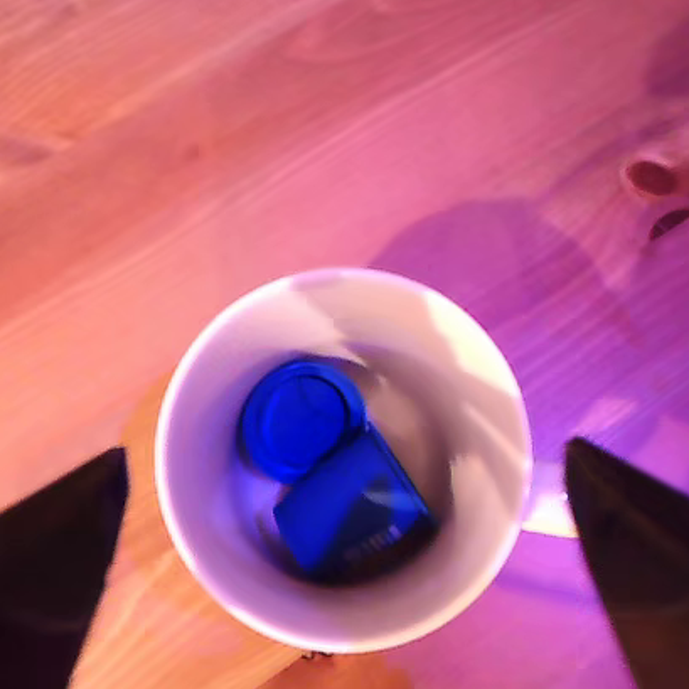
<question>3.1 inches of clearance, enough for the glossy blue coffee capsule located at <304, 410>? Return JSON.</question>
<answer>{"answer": true}</answer>
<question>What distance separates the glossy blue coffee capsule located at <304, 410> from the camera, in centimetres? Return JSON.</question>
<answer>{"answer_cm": 21.8}</answer>
